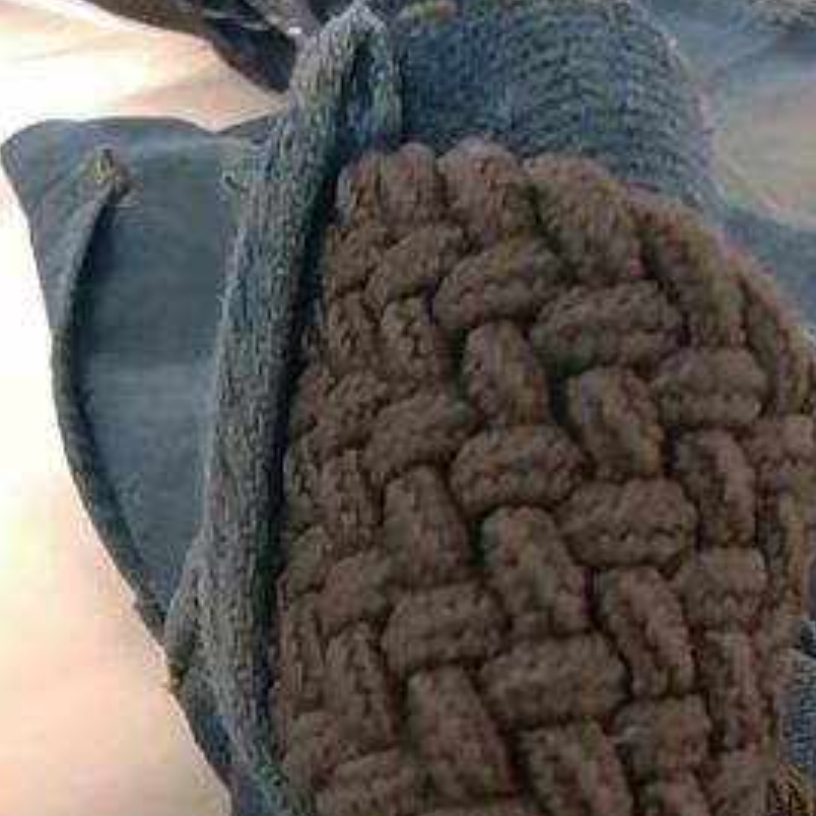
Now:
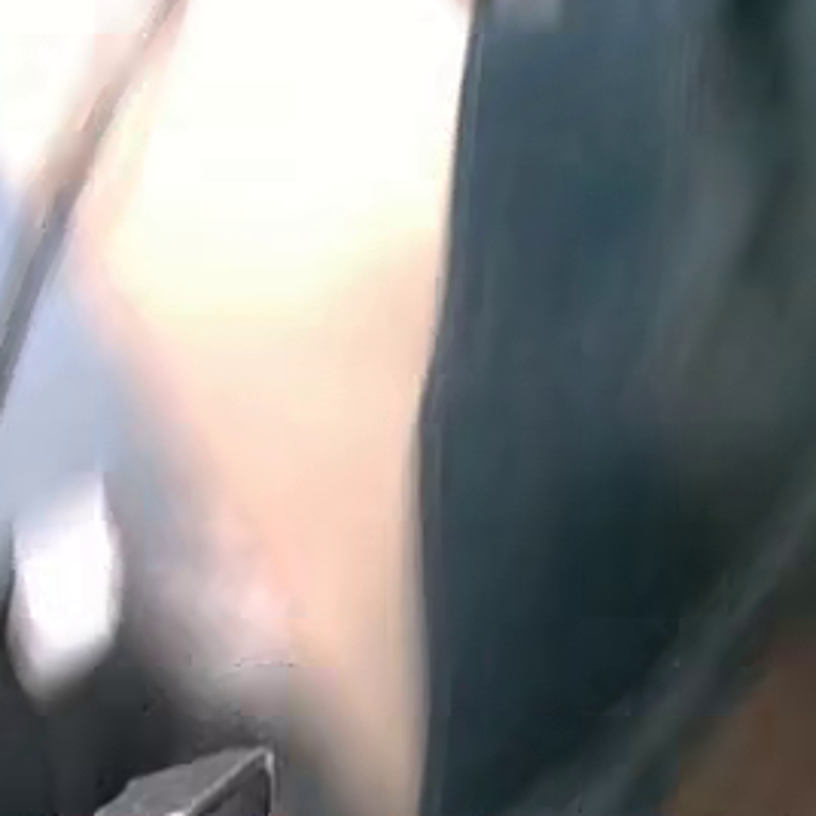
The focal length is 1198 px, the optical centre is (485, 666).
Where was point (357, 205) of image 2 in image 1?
out of view
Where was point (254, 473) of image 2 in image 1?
out of view
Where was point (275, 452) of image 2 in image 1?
out of view
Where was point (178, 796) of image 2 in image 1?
on the gripper
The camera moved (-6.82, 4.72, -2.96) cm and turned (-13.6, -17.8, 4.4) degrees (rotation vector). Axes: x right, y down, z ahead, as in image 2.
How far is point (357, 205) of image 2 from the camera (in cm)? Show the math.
In image 1: out of view, so can't triangulate
Depth by eye ≈ 28.6 cm
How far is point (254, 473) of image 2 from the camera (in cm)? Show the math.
In image 1: out of view, so can't triangulate
Depth by eye ≈ 24.7 cm
